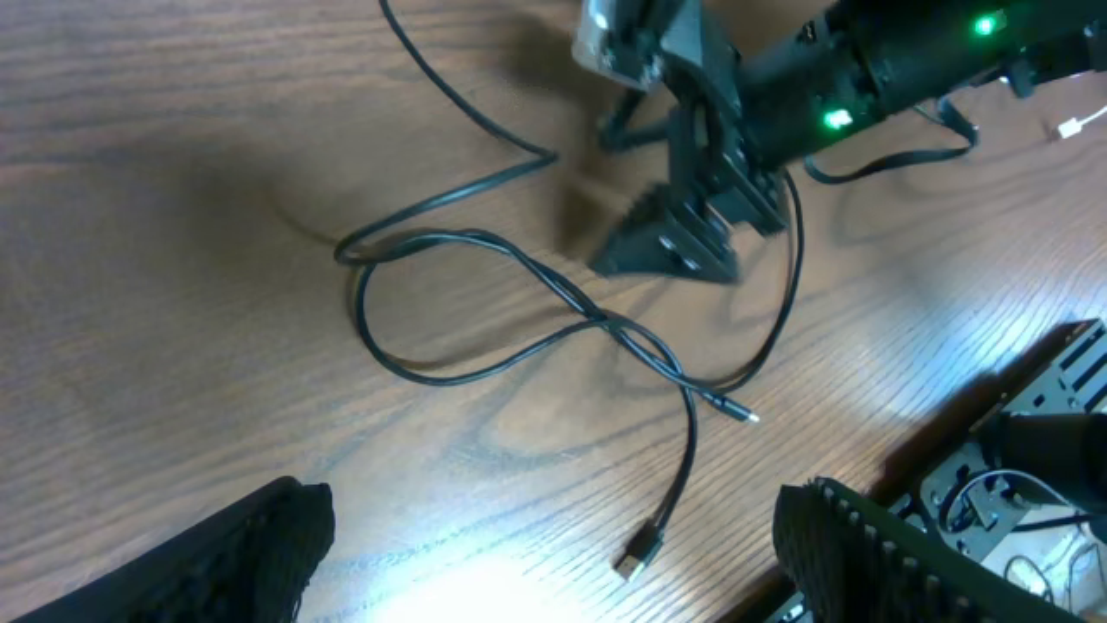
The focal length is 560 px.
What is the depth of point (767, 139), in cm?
26.3
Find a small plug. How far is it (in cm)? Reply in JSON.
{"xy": [644, 545], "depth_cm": 33.1}
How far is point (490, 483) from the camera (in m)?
0.313
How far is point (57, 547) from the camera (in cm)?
24.5
